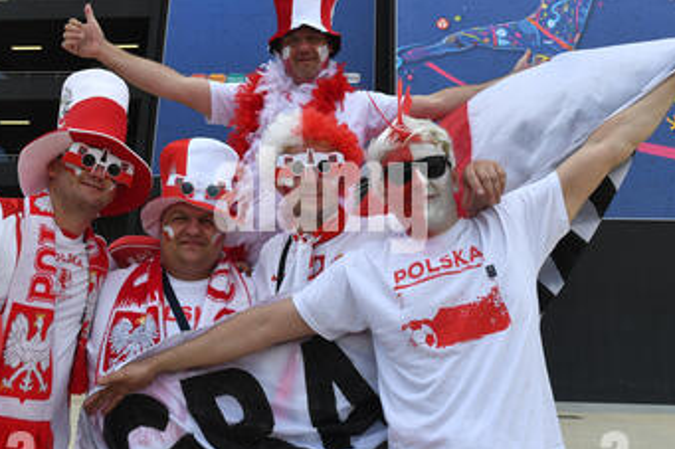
<question>The red and white top hat at pixel (x=90, y=129) — how long is it?
A) 0.20 meters
B) 0.12 meters
C) 0.35 meters</question>
<answer>C) 0.35 meters</answer>
<question>The sunglasses at pixel (x=99, y=163) — how long is it?
A) 0.16 meters
B) 0.08 meters</question>
<answer>A) 0.16 meters</answer>
<question>how far the red and white top hat at pixel (x=90, y=129) from the red and white scarf at pixel (x=34, y=337)
A) 1.04 meters
B) 4.73 meters
C) 2.22 meters
D) 0.49 meters</question>
<answer>D) 0.49 meters</answer>
